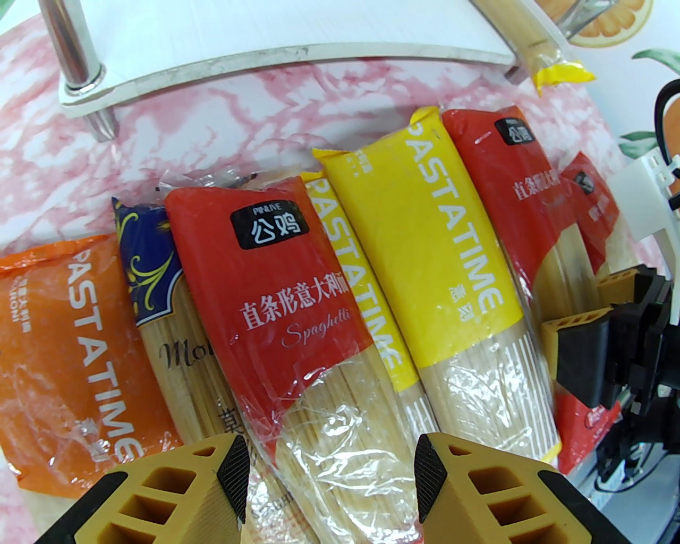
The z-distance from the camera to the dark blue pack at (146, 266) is 160 mm.
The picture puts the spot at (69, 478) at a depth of 125 mm.
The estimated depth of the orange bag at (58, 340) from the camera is 141 mm.
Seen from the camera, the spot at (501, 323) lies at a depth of 199 mm.
